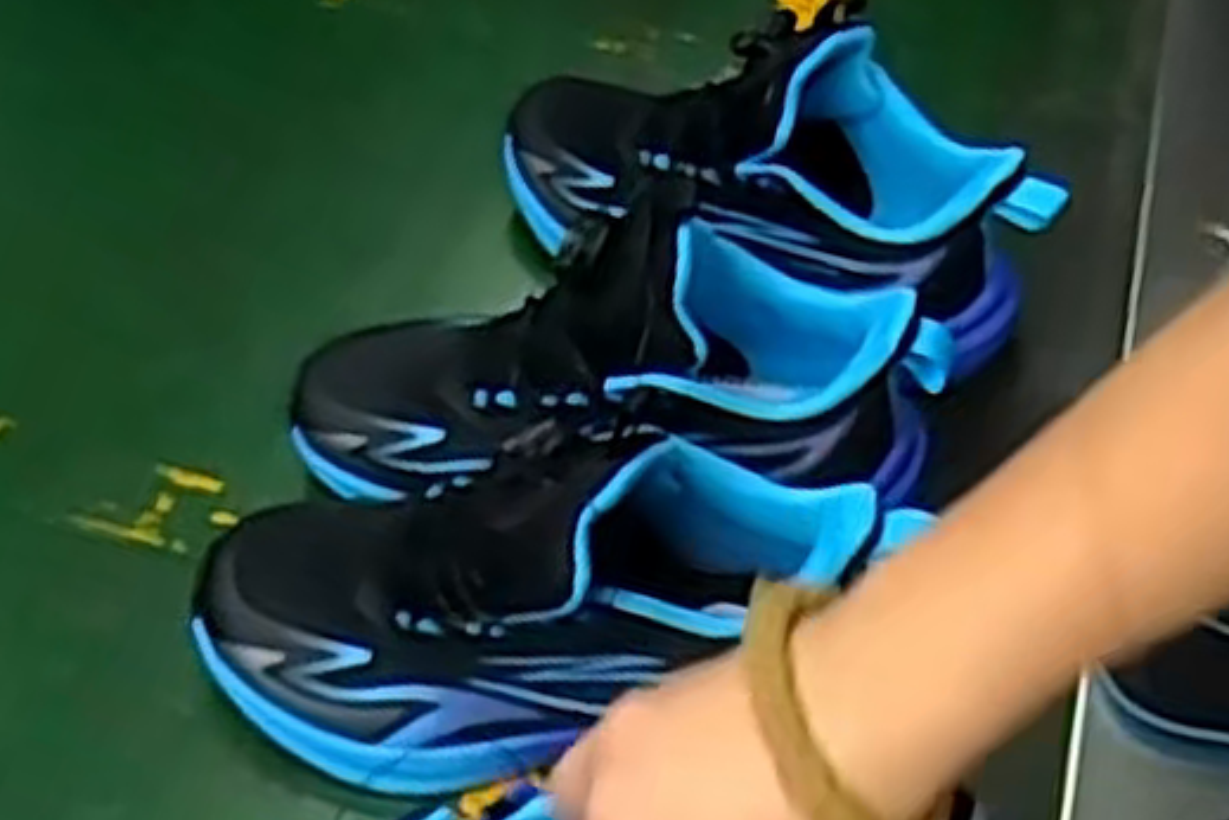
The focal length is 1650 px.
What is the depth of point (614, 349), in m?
0.537
